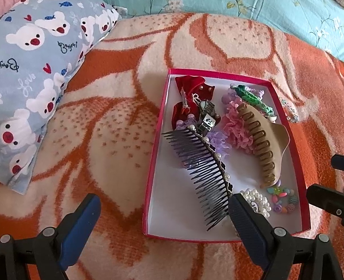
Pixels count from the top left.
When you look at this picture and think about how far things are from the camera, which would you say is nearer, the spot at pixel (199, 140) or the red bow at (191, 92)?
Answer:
Pretty sure it's the spot at pixel (199, 140).
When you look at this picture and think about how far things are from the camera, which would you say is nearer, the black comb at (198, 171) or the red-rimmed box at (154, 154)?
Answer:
Pretty sure it's the black comb.
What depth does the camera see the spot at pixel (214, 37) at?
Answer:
Looks like 40 cm.
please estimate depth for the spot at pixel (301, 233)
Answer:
It's 16 cm away.
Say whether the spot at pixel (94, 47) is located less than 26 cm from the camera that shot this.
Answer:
No.
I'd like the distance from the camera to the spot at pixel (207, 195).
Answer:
18 cm, roughly.
